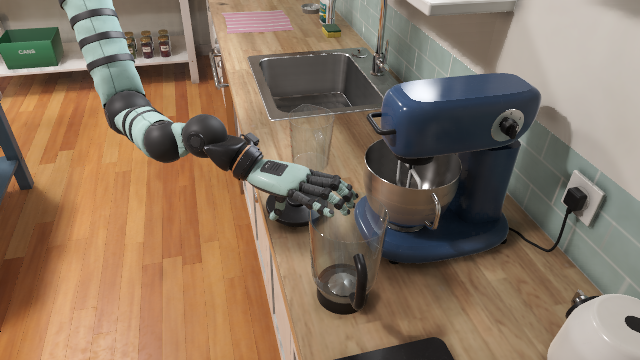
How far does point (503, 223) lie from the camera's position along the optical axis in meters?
1.056

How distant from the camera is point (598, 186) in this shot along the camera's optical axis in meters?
0.915

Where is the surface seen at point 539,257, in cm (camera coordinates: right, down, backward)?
(47.8, 16.9, -102.0)

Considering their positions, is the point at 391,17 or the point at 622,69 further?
the point at 391,17

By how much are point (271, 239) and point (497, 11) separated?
0.730m

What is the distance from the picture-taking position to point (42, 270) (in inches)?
84.49

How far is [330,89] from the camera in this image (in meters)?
2.014

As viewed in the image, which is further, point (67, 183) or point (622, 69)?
point (67, 183)

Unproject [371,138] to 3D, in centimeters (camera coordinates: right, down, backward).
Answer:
(15.4, -12.4, -140.2)

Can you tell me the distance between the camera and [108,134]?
3106 millimetres

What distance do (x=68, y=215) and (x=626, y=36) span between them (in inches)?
98.79

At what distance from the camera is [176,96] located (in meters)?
3.568

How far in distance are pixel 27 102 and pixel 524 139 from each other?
3.543 meters

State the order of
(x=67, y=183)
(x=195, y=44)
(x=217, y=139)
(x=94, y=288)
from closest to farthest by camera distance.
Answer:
(x=217, y=139)
(x=94, y=288)
(x=67, y=183)
(x=195, y=44)

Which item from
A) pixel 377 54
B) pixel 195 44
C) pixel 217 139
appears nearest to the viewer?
pixel 217 139

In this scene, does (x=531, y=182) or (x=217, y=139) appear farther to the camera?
(x=531, y=182)

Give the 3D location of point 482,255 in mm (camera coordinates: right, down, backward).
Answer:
(354, 165, -1021)

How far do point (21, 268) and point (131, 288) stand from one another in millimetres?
548

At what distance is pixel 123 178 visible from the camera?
8.928 feet

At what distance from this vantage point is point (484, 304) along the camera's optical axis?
0.914m

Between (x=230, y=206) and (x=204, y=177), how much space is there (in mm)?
323

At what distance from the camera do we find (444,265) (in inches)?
39.15

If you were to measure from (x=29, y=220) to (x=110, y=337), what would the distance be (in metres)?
0.951
